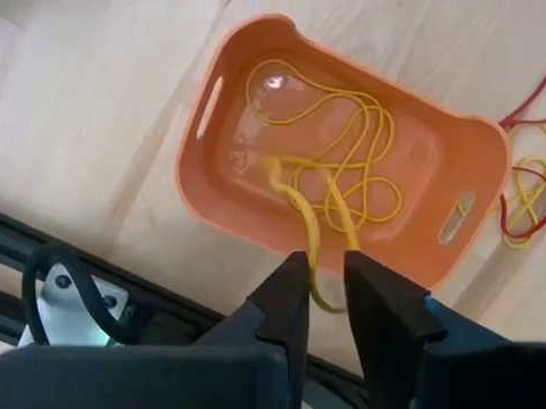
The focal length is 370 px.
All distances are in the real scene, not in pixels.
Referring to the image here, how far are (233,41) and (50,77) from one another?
125 millimetres

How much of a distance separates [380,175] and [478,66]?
0.090 meters

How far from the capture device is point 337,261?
0.692 feet

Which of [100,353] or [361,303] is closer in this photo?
[100,353]

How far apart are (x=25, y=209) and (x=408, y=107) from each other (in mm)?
249

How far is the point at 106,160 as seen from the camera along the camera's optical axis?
235 millimetres

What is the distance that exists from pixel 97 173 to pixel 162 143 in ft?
0.151

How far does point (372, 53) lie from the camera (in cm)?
22.1

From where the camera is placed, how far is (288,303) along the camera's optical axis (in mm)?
71

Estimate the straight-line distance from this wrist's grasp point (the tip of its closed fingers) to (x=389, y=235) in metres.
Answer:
0.148

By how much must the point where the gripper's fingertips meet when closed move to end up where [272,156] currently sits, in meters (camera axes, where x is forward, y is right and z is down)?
(0.123, -0.015, -0.050)

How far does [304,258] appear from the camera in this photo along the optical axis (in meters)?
0.098

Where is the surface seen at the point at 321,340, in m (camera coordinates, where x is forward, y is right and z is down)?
(0.270, 0.036, 0.101)

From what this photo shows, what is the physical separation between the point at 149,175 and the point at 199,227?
46 millimetres

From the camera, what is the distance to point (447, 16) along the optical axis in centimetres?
21.6

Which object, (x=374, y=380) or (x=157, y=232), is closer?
(x=374, y=380)

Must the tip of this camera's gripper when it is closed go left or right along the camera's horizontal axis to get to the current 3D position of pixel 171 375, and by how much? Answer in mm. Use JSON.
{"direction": "left", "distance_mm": 25}

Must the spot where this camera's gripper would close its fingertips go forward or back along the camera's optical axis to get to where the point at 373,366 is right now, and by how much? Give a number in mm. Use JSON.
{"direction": "back", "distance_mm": 31}

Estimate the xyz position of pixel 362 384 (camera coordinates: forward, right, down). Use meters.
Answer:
(0.271, 0.067, 0.136)

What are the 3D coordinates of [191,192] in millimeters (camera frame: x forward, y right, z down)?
(188, -41, -6)

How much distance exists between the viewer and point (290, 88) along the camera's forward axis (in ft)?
0.729

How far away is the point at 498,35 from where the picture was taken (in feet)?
0.719

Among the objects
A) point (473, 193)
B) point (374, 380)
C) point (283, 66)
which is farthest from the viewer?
point (283, 66)

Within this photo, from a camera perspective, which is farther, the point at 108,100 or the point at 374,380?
the point at 108,100

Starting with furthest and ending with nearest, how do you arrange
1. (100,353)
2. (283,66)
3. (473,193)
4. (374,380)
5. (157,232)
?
(157,232) → (283,66) → (473,193) → (374,380) → (100,353)

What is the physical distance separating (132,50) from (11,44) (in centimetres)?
6.8

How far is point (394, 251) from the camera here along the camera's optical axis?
233 mm
